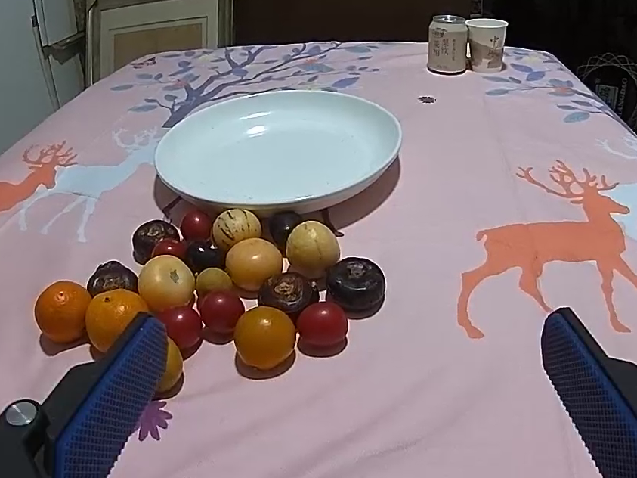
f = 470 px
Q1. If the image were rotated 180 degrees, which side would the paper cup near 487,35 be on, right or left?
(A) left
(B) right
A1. A

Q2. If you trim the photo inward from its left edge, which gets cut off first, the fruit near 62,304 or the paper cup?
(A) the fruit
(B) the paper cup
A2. A

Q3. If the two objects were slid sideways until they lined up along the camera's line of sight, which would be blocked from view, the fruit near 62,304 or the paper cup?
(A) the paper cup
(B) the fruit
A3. A

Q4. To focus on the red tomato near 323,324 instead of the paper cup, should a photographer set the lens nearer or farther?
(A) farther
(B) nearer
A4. B

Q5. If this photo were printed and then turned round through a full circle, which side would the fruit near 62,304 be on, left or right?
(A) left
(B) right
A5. A

